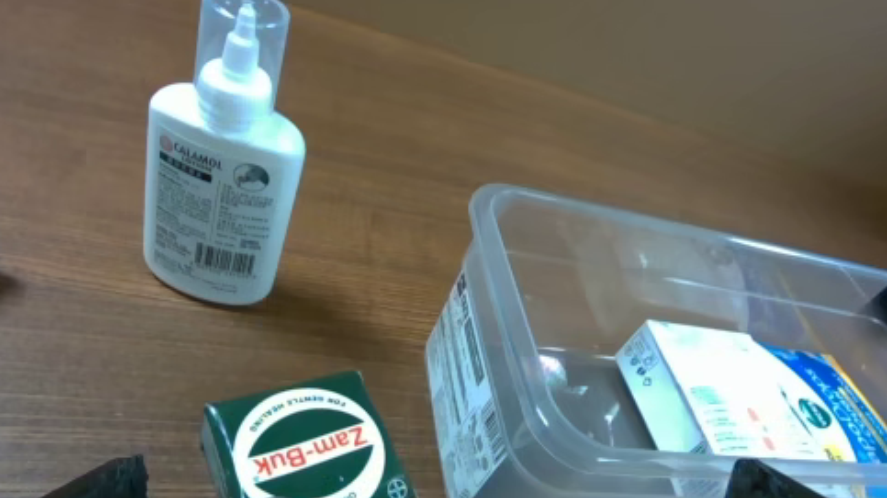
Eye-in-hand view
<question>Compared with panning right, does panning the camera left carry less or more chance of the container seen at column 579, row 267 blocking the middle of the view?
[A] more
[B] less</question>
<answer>B</answer>
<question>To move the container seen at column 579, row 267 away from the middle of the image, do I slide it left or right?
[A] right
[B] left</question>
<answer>A</answer>
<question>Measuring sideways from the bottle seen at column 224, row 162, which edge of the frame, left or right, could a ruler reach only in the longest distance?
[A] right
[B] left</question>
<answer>A</answer>
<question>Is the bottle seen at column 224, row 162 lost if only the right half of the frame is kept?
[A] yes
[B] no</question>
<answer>A</answer>
